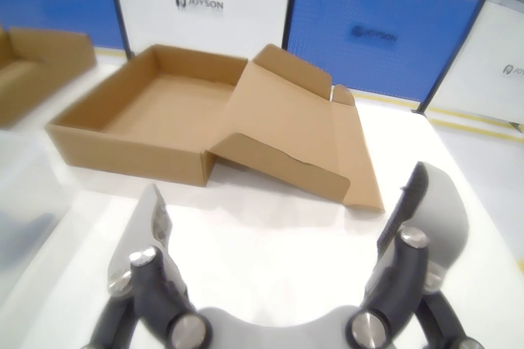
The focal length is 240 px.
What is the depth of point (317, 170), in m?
0.30
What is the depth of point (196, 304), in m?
0.23
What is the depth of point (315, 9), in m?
1.94
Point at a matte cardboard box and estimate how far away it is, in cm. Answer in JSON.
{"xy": [174, 110], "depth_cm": 45.3}
